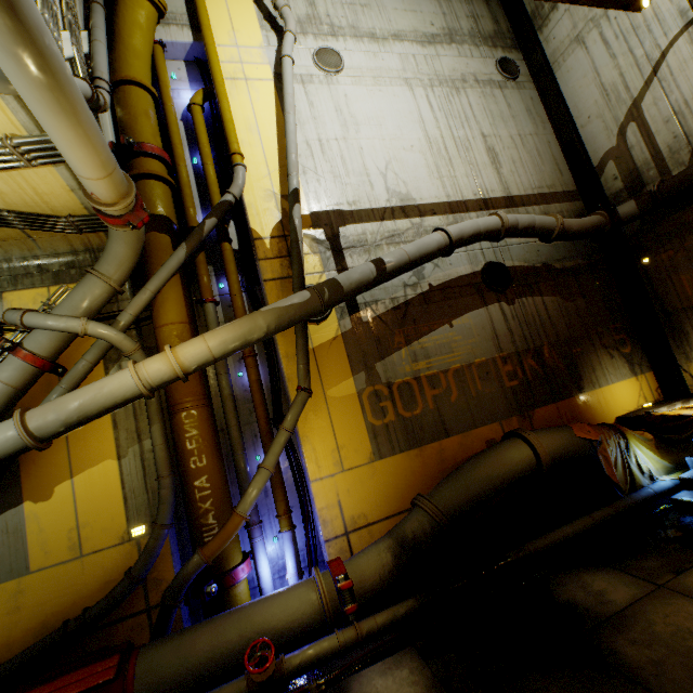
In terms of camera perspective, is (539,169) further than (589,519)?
Yes

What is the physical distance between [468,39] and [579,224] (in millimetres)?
7028

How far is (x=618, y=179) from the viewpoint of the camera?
9203 millimetres

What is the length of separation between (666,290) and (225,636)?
11.7 metres

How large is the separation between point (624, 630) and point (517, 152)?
34.9 feet

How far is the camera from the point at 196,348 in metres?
5.29

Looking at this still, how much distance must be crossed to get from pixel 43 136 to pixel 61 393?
3591 mm

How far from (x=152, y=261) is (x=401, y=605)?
6.92 m

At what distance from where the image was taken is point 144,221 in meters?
5.12

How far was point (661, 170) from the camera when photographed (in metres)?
8.32

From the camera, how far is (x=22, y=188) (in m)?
4.81

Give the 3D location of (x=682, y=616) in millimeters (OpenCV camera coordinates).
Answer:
(3690, 2965, 3803)

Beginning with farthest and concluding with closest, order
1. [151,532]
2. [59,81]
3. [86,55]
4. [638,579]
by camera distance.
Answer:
1. [86,55]
2. [151,532]
3. [638,579]
4. [59,81]

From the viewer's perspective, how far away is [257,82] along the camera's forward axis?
8133 mm

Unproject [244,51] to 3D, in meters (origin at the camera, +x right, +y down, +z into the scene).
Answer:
(-2.43, -7.02, 8.24)

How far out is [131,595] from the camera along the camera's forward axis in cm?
538

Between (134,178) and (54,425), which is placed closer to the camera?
(54,425)

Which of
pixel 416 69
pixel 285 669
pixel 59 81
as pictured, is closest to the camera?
pixel 59 81

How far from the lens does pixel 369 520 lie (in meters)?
6.52

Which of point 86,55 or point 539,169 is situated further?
point 539,169

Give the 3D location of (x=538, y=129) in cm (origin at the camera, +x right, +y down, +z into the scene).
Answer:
(568, -642, 1024)

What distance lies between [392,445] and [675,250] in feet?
27.4

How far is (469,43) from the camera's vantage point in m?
10.3
